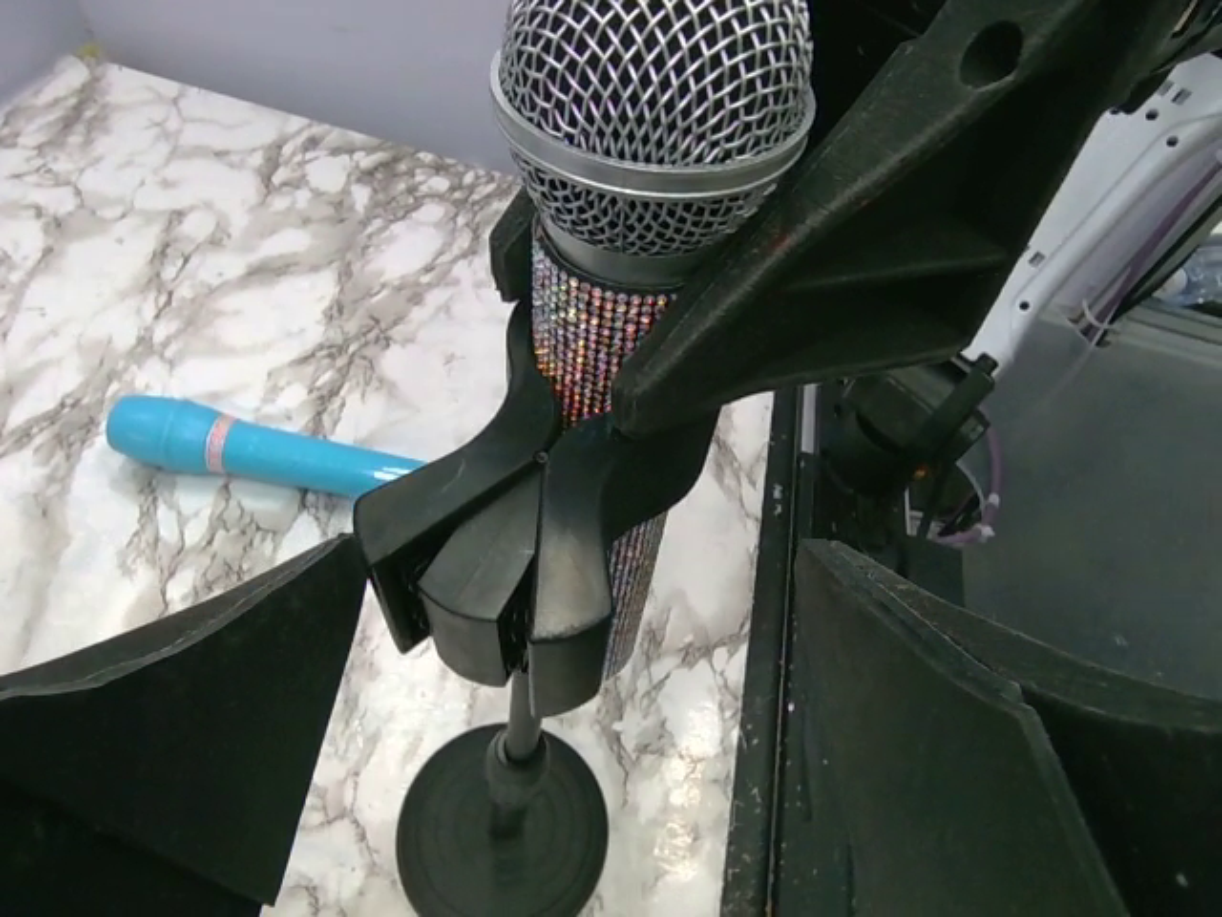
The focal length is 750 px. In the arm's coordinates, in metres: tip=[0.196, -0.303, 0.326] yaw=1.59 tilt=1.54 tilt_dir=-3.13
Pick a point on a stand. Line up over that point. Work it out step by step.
Stand: pixel (537, 839)
Where the gripper would land: (584, 561)
Offset right in the image: about 0.012 m (measured in the arm's xy plane; from this camera angle, the point appears left of the landing spot)
Offset up in the image: about 0.009 m (measured in the arm's xy plane; from this camera angle, the point appears below the landing spot)
Image right, in the arm's axes = (cos(yaw), sin(yaw)) = (cos(1.59), sin(1.59)) = (-0.019, 1.000)
Image up, in the arm's axes = (-sin(yaw), cos(yaw)) = (-1.000, -0.019)
Move = offset right * image right + offset up * image up = 0.012 * (-0.019, 1.000) + 0.009 * (-1.000, -0.019) = (-0.009, 0.012) m
Goal = tip + move = (0.196, -0.303) + (-0.009, 0.012) = (0.187, -0.291) m
Length of the move = sqrt((-0.009)^2 + 0.012^2) = 0.015 m
Lined up before the move (within 0.02 m)? 0.015 < 0.02, so yes
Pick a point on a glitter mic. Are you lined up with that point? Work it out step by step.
Glitter mic: pixel (652, 119)
Where the gripper would land: (584, 561)
Offset right in the image: about -0.002 m
Offset up in the image: about 0.024 m
Image right, in the arm's axes = (cos(yaw), sin(yaw)) = (cos(1.59), sin(1.59)) = (-0.019, 1.000)
Image up, in the arm's axes = (-sin(yaw), cos(yaw)) = (-1.000, -0.019)
Move = offset right * image right + offset up * image up = -0.002 * (-0.019, 1.000) + 0.024 * (-1.000, -0.019) = (-0.024, -0.002) m
Goal = tip + move = (0.196, -0.303) + (-0.024, -0.002) = (0.172, -0.305) m
Length of the move = sqrt((-0.024)^2 + (-0.002)^2) = 0.024 m
Lined up (within 0.02 m)? 0.024 >= 0.02, so no
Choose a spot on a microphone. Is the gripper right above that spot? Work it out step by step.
Microphone: pixel (172, 434)
Where the gripper would land: (584, 561)
Offset right in the image: about -0.226 m
Offset up in the image: about 0.216 m
Image right, in the arm's axes = (cos(yaw), sin(yaw)) = (cos(1.59), sin(1.59)) = (-0.019, 1.000)
Image up, in the arm's axes = (-sin(yaw), cos(yaw)) = (-1.000, -0.019)
Move = offset right * image right + offset up * image up = -0.226 * (-0.019, 1.000) + 0.216 * (-1.000, -0.019) = (-0.212, -0.230) m
Goal = tip + move = (0.196, -0.303) + (-0.212, -0.230) = (-0.016, -0.533) m
Length of the move = sqrt((-0.212)^2 + (-0.230)^2) = 0.313 m
Lined up (within 0.02 m)? 0.313 >= 0.02, so no
